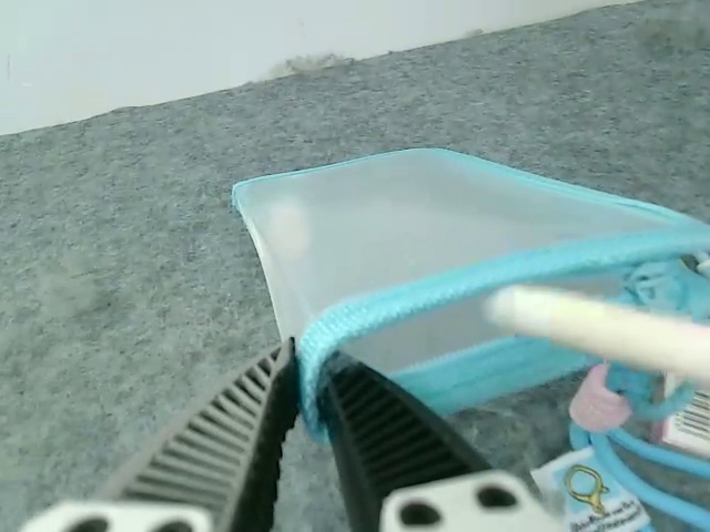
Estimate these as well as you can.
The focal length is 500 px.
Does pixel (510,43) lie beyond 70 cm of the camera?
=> no
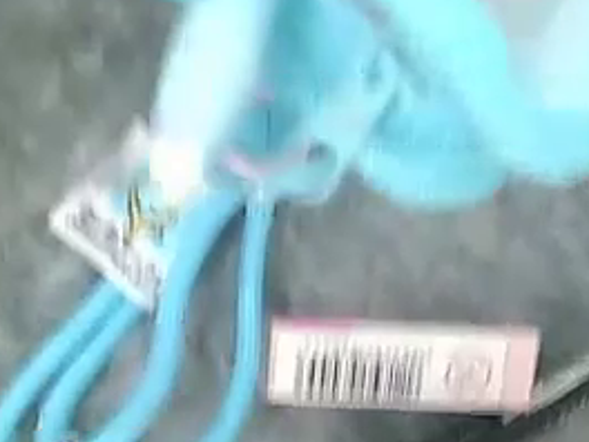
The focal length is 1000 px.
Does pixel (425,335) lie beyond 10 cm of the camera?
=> yes
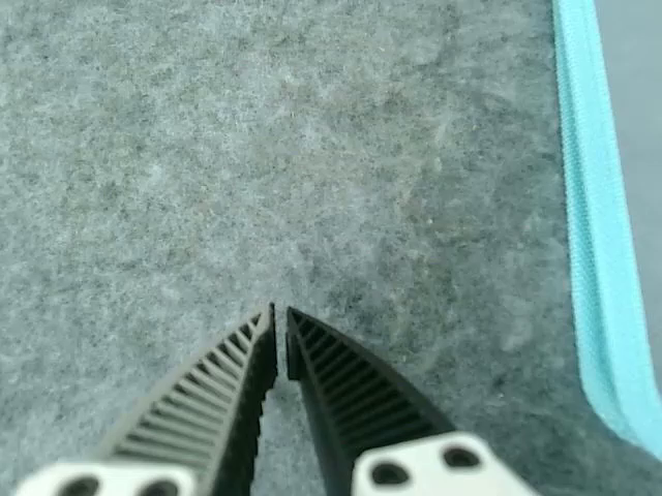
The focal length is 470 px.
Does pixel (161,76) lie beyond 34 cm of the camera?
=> no
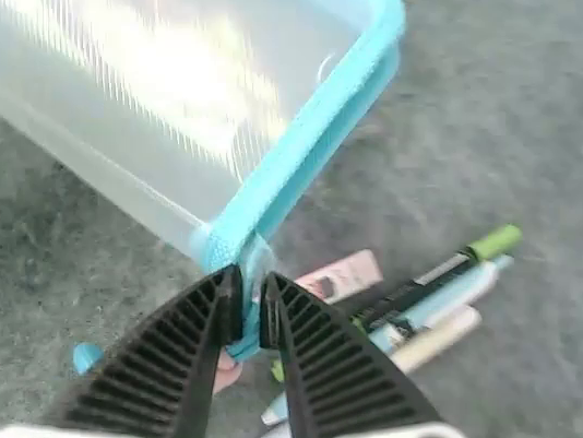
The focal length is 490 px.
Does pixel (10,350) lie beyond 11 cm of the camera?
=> yes
